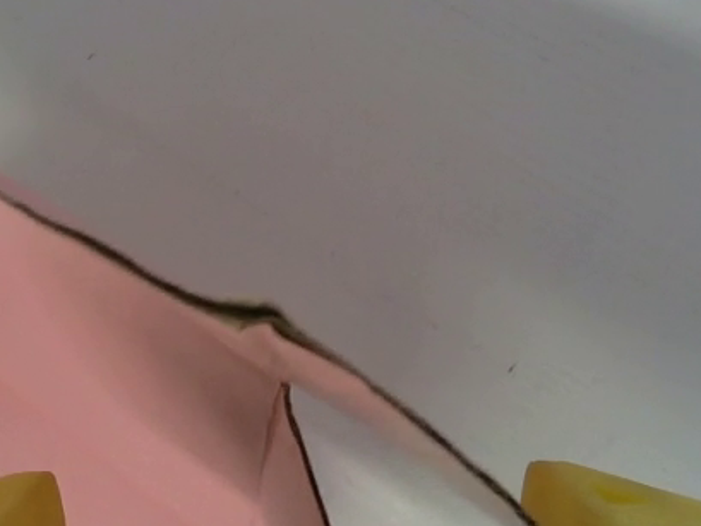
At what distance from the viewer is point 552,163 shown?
22.0cm

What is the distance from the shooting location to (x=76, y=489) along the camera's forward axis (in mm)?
214

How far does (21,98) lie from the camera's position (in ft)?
0.806

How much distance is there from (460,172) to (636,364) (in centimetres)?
7.8

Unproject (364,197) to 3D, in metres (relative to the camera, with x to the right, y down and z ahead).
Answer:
(0.004, -0.022, 0.224)

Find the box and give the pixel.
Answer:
(69,341)

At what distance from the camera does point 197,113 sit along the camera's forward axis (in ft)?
0.776

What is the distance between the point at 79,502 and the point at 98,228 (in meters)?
0.093

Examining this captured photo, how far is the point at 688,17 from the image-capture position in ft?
0.737

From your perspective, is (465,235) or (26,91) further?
(26,91)

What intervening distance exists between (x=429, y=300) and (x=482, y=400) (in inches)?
1.33

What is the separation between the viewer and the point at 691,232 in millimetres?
211

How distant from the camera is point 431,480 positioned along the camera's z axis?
0.672ft

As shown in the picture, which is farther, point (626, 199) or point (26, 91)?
point (26, 91)

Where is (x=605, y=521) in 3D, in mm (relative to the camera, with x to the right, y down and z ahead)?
(28, 28, 77)

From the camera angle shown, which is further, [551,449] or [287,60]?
[287,60]

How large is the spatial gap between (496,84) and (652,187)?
5.8 cm

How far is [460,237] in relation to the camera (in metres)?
0.218
